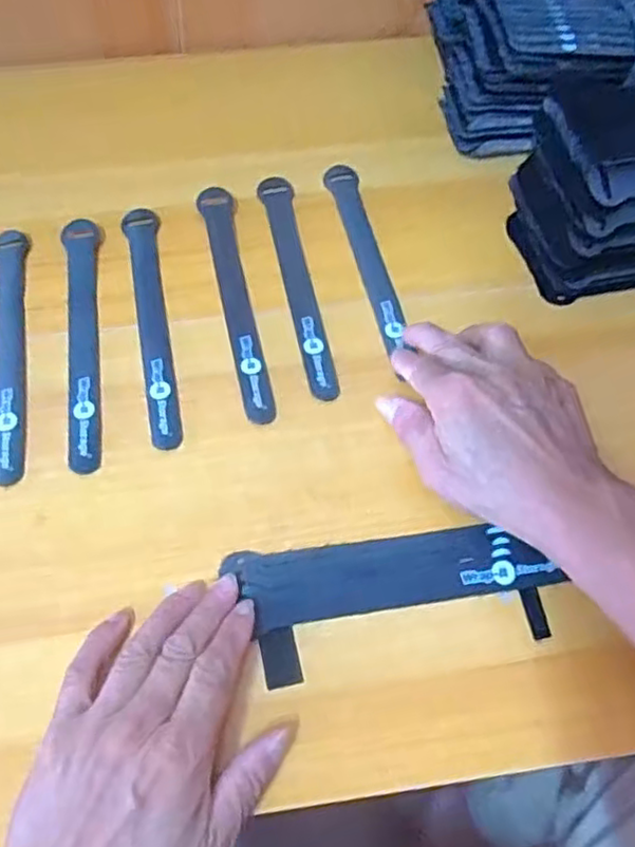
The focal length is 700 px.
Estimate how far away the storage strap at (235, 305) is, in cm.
47.9
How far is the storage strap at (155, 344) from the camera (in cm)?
47.3
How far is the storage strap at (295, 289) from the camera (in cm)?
48.9
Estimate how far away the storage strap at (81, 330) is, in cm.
46.5
